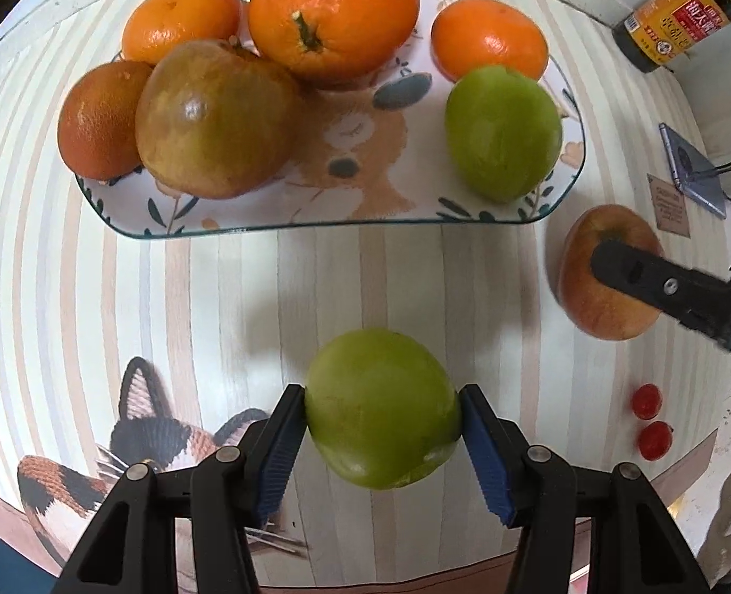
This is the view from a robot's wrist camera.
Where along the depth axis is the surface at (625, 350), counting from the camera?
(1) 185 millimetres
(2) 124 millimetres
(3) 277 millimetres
1
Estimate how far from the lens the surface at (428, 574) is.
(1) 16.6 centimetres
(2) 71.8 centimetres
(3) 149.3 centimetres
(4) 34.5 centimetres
1
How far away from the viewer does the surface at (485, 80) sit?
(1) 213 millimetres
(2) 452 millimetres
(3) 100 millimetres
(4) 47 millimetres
3
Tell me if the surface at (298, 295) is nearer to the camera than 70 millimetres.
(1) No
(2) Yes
1
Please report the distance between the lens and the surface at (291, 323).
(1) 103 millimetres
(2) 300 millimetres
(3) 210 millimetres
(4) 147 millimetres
4
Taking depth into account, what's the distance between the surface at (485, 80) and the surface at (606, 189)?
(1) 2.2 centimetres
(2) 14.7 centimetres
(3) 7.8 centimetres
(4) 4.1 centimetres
2
